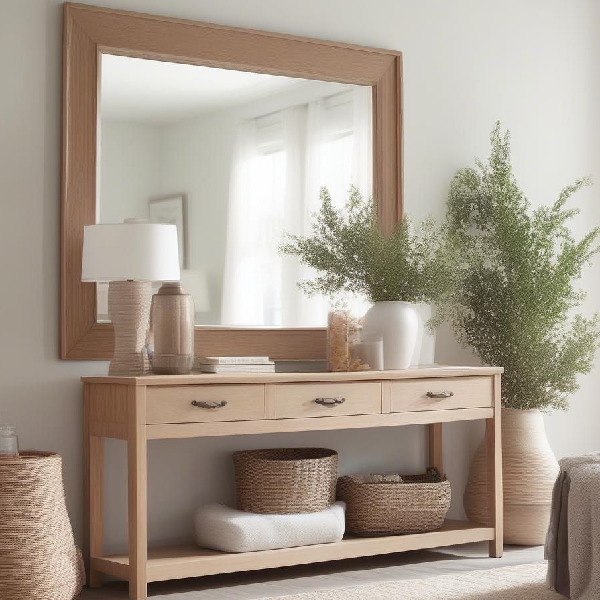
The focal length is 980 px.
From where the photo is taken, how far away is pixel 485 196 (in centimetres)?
391

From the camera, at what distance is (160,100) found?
3.33 meters

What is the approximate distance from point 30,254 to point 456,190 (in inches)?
68.1

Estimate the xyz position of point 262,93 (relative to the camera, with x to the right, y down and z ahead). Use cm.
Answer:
(-13, -75, 353)

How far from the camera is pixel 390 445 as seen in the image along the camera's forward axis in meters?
3.76

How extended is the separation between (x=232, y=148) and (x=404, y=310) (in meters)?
0.84

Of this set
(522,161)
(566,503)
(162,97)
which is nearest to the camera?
(566,503)

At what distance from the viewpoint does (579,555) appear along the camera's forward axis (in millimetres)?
2687

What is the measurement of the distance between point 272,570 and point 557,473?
1.21 m

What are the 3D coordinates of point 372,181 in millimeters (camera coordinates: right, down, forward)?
(277, -453, 3755)

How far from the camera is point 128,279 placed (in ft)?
9.83

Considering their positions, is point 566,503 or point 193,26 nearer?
point 566,503

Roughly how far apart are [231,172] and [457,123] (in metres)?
1.09

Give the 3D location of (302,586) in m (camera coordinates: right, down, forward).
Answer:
(0.01, 0.88, 3.02)

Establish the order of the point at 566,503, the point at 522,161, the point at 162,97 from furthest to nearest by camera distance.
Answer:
the point at 522,161 > the point at 162,97 > the point at 566,503

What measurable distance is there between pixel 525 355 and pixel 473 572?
0.96 metres

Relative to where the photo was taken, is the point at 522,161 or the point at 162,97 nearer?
the point at 162,97

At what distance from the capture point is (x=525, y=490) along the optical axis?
12.1 feet

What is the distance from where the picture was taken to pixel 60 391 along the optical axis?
3.12 m

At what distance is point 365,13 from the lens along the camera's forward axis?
381 cm

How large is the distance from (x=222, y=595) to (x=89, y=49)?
1.78 meters

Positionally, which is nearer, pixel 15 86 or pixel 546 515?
pixel 15 86

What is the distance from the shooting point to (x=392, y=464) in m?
3.76
